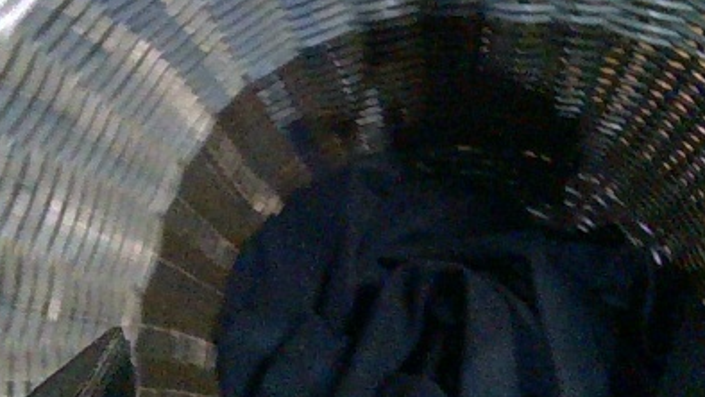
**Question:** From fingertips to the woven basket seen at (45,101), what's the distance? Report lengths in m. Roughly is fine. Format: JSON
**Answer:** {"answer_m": 0.22}

